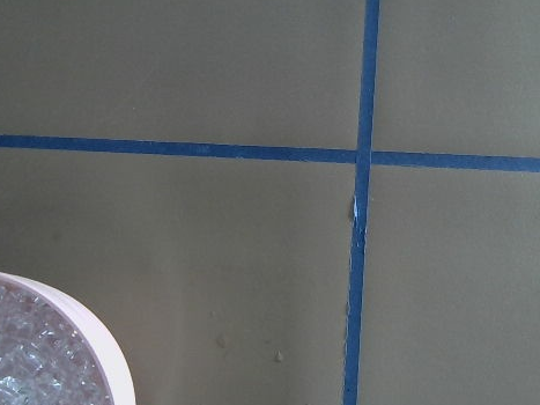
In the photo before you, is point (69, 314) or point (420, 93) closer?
point (69, 314)

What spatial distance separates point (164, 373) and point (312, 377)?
111mm

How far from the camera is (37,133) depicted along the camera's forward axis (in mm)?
432

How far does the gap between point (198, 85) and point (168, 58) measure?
1.27 inches

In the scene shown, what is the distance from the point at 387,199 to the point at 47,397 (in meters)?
0.271

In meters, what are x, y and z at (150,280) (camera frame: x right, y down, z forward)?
(-0.090, 0.059, 0.412)

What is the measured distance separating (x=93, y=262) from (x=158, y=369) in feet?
0.315

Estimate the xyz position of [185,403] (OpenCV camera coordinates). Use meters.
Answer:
(-0.062, 0.149, 0.403)

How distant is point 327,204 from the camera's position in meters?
0.395

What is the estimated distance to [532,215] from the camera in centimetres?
37.3

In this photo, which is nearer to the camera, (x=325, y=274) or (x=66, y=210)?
(x=325, y=274)

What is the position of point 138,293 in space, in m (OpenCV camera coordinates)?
(-0.100, 0.069, 0.413)

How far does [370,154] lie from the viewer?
0.392 meters

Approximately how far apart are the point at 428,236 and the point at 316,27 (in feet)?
0.583

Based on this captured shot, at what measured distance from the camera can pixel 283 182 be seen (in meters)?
0.400

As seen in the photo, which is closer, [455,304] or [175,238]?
[455,304]

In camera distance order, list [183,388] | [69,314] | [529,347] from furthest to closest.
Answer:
[183,388] → [529,347] → [69,314]

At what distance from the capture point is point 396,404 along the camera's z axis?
38.1 centimetres

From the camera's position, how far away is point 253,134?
0.406m

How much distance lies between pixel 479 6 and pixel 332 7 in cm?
10.8

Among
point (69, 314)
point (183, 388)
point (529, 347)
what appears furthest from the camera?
point (183, 388)

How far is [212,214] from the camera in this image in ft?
1.336

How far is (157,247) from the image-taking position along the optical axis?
0.412 m
